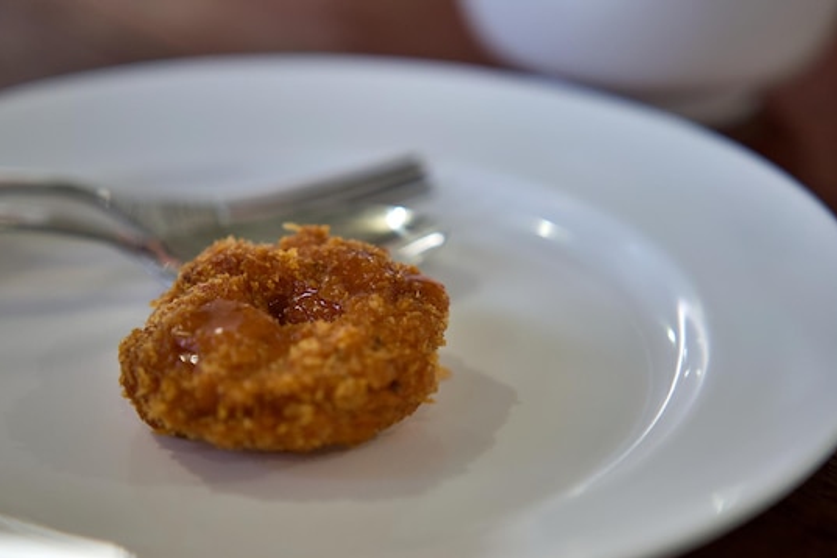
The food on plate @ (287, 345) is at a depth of 239 millimetres.
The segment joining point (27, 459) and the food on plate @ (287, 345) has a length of 45 millimetres.
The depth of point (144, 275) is 298 millimetres.
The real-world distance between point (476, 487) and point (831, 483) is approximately 54 millimetres.
